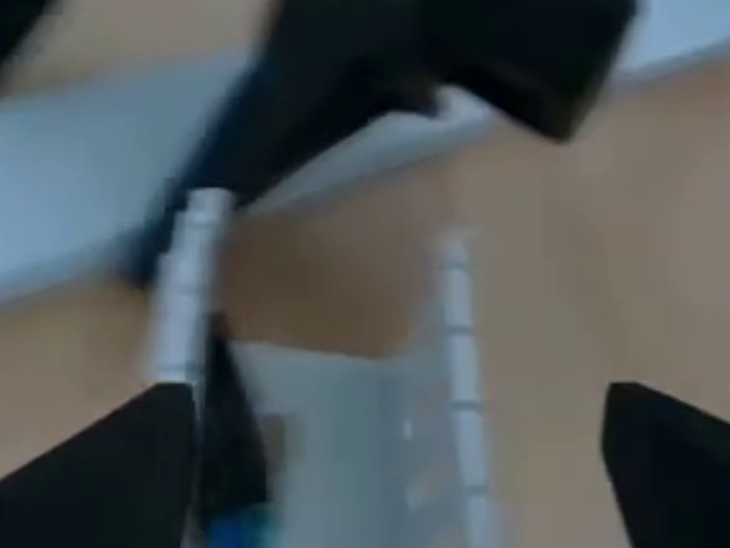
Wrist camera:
Query: Estimate the real-world distance between the spot at (19,232) and the spot at (551,189). Use inches.
Result: roughly 5.8 inches
Query: Which is closer to the camera if you compare the spot at (419,305) and the spot at (39,371)?
Result: Going with the spot at (39,371).
Query: Could you estimate how far the spot at (62,153) is from the camera, in inches?
Result: Looks like 7.9 inches.
Query: I want to know how far the spot at (551,189) is from the camera. Use inches.
Result: Close to 9.6 inches.
Query: Estimate the distance between the camera and the spot at (340,221). Use inches.
Result: I'd say 8.4 inches.
Query: Please report the distance between the lens and the spot at (19,232). Use inches.
Result: Close to 7.2 inches.
